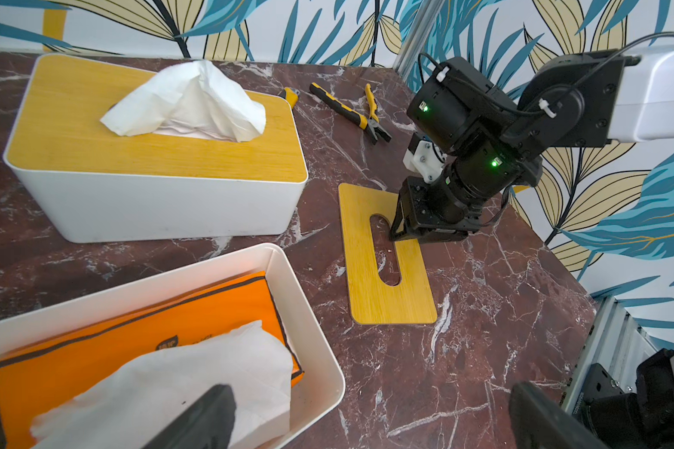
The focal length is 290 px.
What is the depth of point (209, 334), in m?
0.20
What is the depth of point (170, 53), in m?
0.47
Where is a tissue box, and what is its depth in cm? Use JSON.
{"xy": [149, 186], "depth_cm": 23.5}
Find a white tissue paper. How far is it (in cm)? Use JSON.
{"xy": [192, 102], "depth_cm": 23.9}
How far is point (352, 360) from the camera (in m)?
0.32
